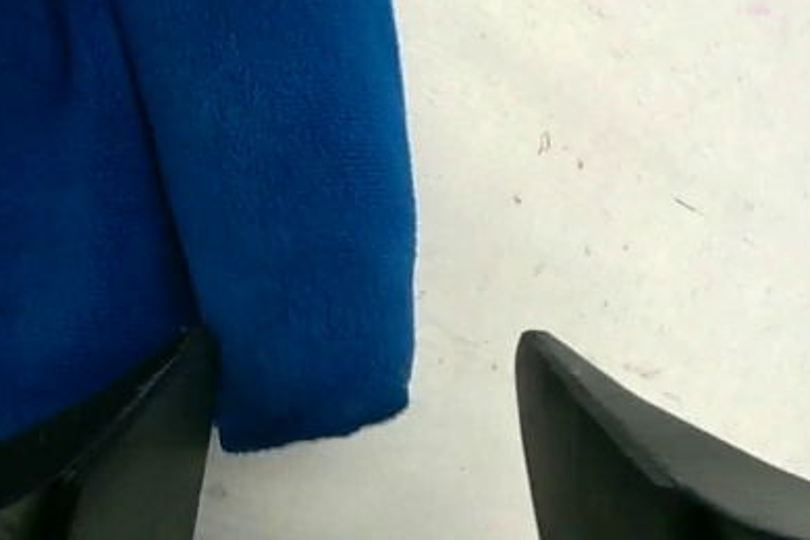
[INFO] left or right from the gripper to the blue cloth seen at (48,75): Left
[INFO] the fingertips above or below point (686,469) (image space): Above
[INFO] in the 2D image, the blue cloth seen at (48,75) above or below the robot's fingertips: Above
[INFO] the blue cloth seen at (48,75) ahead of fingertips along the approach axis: 5 centimeters
